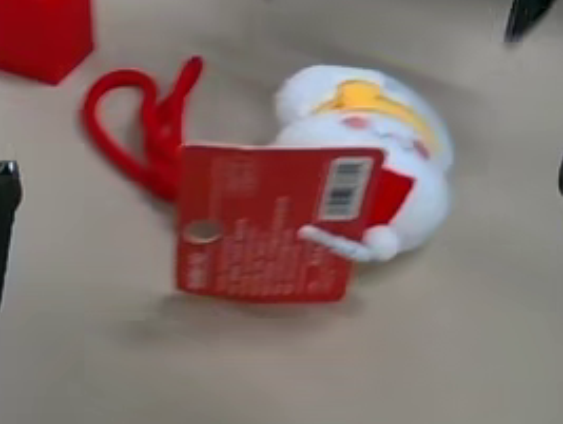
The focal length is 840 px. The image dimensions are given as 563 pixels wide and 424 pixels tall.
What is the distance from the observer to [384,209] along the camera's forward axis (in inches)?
9.04

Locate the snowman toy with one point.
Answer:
(367,133)

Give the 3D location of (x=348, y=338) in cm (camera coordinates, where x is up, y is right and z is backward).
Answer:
(-3.4, 1.8, -23.3)

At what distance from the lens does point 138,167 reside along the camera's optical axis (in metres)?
0.27

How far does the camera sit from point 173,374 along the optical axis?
0.22 meters

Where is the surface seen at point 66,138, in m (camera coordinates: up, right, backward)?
(0.027, -0.076, -0.289)

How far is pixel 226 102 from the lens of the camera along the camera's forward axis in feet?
1.01

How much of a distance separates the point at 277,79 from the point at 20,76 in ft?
0.33

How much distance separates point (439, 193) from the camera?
249 mm

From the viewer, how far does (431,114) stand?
26.4 centimetres

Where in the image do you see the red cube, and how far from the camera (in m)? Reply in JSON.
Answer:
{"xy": [36, 15], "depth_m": 0.286}

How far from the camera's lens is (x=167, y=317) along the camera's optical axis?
233 mm

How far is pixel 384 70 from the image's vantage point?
32.9 centimetres

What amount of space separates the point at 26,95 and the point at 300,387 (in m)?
0.16
